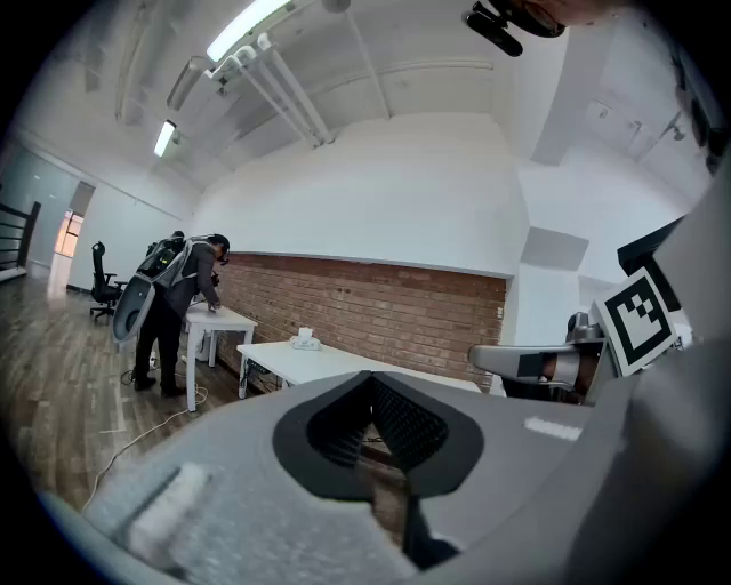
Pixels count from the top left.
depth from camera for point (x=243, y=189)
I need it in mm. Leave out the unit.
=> 1927
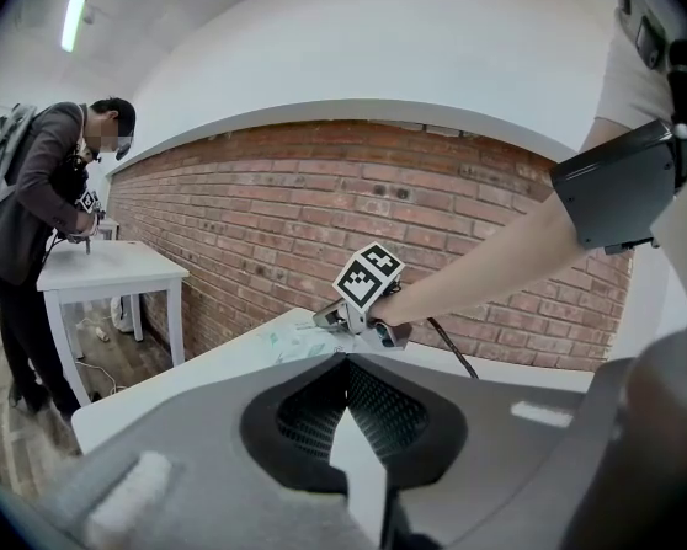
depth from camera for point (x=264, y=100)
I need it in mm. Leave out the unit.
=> 458
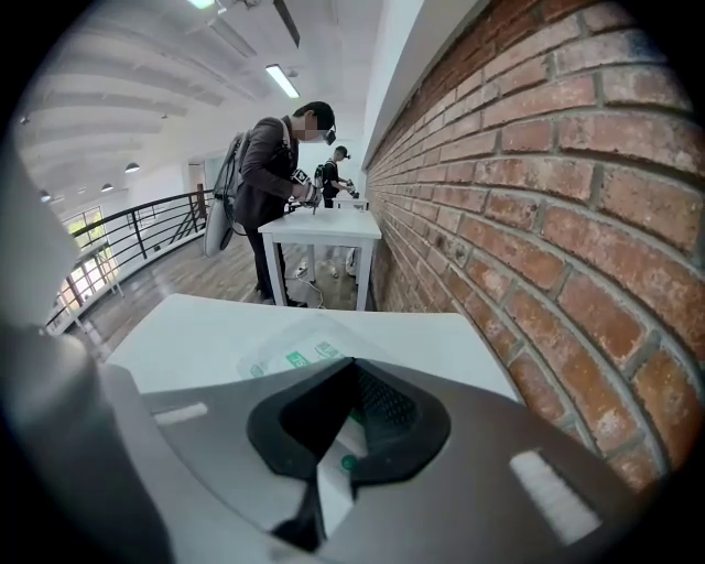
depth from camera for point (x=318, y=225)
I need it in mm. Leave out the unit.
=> 801
